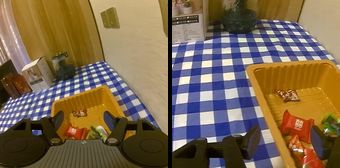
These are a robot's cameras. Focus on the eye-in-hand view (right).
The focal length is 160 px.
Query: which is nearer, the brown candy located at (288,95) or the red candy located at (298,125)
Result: Closer: the red candy
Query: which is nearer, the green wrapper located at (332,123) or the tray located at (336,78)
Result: Closer: the green wrapper
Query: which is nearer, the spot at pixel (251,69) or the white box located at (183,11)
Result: Closer: the spot at pixel (251,69)
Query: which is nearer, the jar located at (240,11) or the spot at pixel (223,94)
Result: Closer: the spot at pixel (223,94)
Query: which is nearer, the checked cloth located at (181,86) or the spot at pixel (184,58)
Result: Closer: the checked cloth located at (181,86)
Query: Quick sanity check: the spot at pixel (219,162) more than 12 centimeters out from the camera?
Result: Yes.
